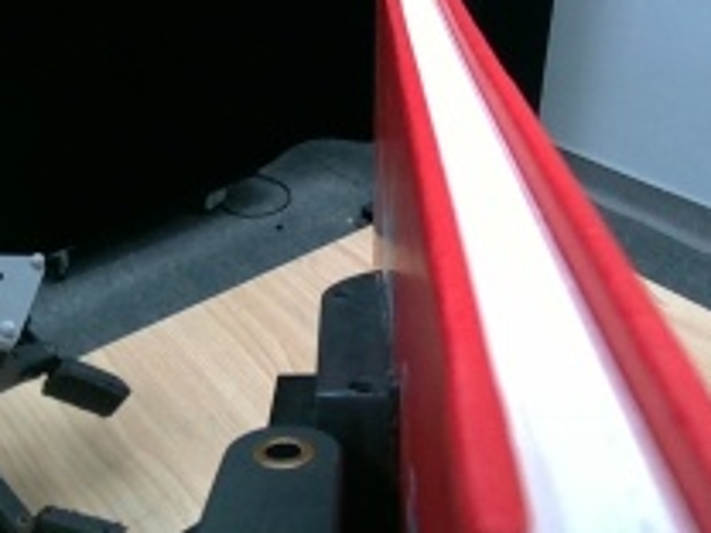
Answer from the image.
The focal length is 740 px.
Tell me the distance from the viewpoint to the point at 603,93. [metres]
1.69 metres
need distance the point at 531,32 to the point at 692,93
[metres]
0.36 metres
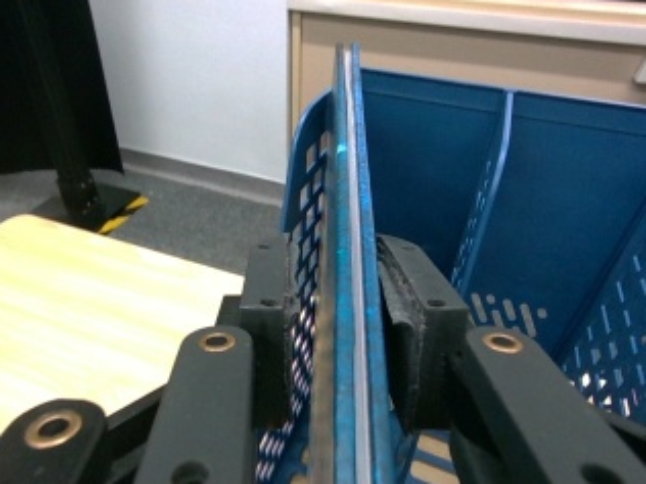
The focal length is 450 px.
Tell me the distance from the viewpoint to the point at 111,246. [metres]
0.53 metres
need distance the point at 33,43 to the point at 111,45
[metres]
0.36 metres
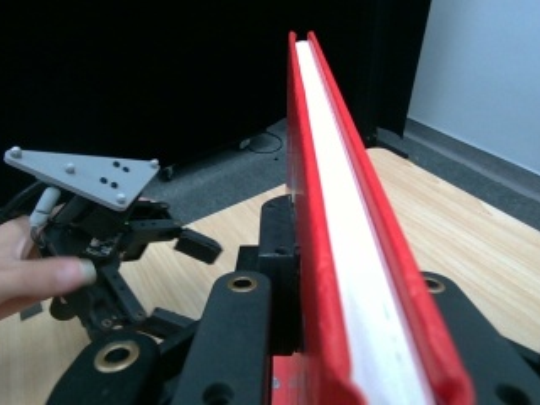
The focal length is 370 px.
Tell me the distance from the viewpoint to the point at 502,205. [metres]
1.34 metres
need distance the point at 532,188 to the point at 63,206
[metres]
1.63 metres
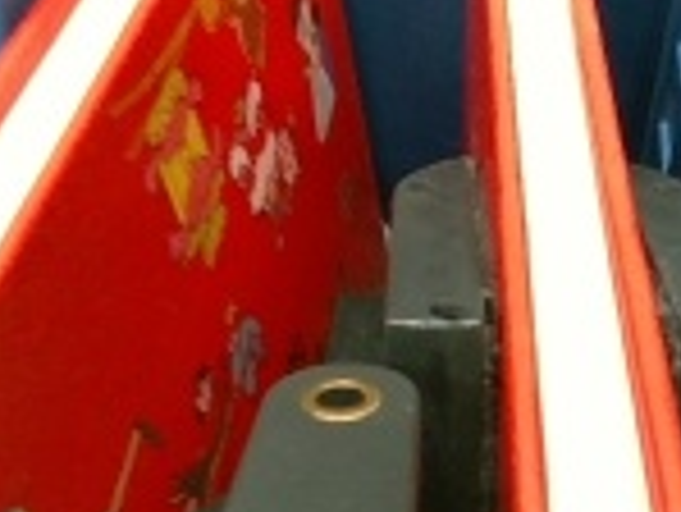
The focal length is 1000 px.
Tell me the distance from the viewpoint to the point at 2,235. [metres]
0.09 metres
need distance the point at 75,326 to the point at 358,48
[metres]
0.12 metres
